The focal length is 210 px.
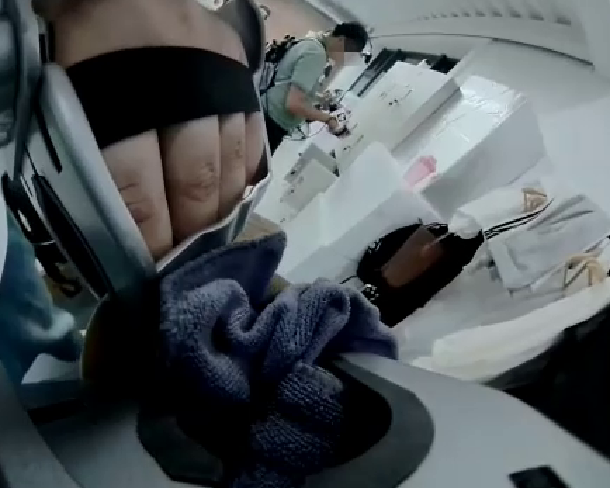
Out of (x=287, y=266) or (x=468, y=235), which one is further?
(x=287, y=266)

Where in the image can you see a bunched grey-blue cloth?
(263, 355)

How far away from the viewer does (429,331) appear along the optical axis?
93.0 cm

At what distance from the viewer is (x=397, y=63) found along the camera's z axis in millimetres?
1365

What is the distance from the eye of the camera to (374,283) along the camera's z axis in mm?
975

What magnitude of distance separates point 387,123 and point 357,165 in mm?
351

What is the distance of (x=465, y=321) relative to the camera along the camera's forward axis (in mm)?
809

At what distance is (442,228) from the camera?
821mm

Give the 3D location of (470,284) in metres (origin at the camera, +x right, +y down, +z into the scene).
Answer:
(0.740, 0.181, 0.823)

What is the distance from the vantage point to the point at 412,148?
1.09m

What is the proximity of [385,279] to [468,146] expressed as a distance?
2.227ft

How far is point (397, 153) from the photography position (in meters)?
1.18

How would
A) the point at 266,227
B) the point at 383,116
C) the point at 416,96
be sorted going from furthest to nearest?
the point at 266,227, the point at 383,116, the point at 416,96

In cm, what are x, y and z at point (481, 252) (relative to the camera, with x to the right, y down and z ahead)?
(64.4, 3.1, 66.2)

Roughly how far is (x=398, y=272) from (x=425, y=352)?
45.0 centimetres

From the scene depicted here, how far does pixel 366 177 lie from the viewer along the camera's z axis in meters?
1.09

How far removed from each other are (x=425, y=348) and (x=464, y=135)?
1.00 m

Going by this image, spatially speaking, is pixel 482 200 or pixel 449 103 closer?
pixel 482 200
